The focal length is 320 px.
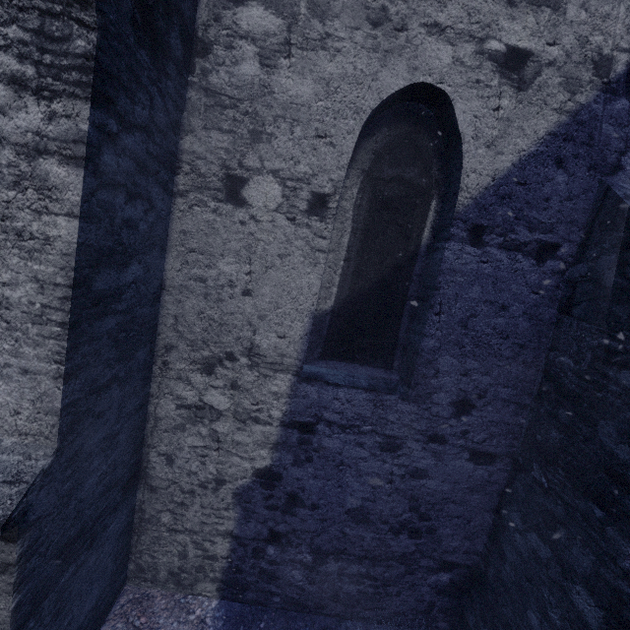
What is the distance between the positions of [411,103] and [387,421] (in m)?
3.04

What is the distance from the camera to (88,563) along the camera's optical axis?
8.31 ft

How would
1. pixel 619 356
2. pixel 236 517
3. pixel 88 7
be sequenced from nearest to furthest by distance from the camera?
pixel 88 7 → pixel 619 356 → pixel 236 517

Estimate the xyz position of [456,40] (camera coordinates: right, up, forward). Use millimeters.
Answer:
(1145, 2222, 2553)

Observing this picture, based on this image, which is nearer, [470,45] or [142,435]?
[470,45]

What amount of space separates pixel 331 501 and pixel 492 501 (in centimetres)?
168

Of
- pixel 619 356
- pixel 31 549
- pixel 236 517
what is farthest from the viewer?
pixel 236 517

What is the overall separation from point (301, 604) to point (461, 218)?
436cm

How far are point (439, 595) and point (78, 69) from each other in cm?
540

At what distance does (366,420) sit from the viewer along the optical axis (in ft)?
10.2

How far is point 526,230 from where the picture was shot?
2.81 meters

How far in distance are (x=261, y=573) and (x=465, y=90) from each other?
5065 millimetres

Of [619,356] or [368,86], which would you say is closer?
[619,356]

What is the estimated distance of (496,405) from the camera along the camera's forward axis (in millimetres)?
3096

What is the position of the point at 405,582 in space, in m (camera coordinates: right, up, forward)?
(0.98, -2.92, 3.44)

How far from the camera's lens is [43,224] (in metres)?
1.72

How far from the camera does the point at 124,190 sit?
2.07 metres

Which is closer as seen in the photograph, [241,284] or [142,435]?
[241,284]

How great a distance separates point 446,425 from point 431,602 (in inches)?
83.4

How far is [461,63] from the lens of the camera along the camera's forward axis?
2.58m

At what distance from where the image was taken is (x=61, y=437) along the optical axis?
1.92 m

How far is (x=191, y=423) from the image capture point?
3.10 metres

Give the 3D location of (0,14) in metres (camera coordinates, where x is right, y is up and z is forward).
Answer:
(-1.59, 1.52, 1.59)
